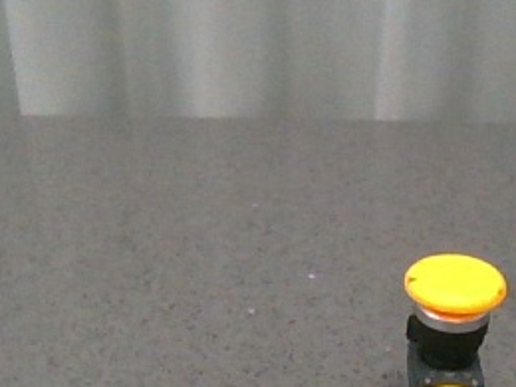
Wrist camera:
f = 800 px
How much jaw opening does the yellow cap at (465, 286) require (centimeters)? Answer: Looks like 3.7 centimeters.
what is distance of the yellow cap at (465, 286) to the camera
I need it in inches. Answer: About 11.5 inches from the camera.
